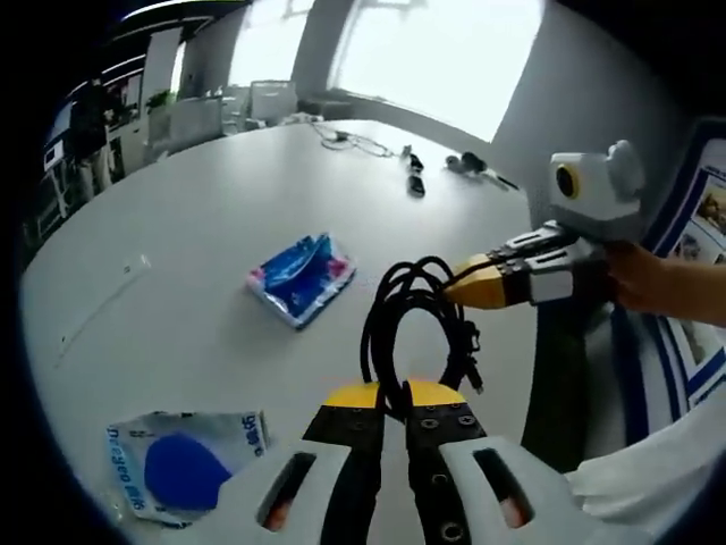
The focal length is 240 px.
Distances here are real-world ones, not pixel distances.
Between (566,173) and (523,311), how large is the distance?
32.8 centimetres

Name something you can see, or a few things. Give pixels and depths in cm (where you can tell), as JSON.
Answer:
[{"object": "bench", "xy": [203, 284], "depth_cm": 25.7}, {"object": "coiled cable", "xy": [414, 330]}]

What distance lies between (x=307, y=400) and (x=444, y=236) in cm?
41.1

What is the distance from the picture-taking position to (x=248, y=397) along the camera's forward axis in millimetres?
190

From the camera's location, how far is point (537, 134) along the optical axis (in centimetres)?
130.3

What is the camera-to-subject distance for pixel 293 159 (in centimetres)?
60.5

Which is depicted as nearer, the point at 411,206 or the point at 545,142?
the point at 411,206

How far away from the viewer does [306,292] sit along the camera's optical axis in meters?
0.296

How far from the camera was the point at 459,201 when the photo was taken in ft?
2.250

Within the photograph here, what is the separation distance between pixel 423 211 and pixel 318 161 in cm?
35.1

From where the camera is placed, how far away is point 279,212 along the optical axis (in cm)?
40.6

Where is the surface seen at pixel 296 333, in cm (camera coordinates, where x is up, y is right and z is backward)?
(-6.1, -10.4, -25.9)

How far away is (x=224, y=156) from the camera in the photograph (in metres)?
0.545

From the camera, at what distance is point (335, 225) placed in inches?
16.65

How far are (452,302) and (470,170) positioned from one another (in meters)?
1.011

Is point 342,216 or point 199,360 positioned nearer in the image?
point 199,360

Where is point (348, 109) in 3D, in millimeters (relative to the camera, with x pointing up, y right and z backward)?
(1568, -352, -1791)

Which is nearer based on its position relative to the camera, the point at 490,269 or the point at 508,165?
the point at 490,269
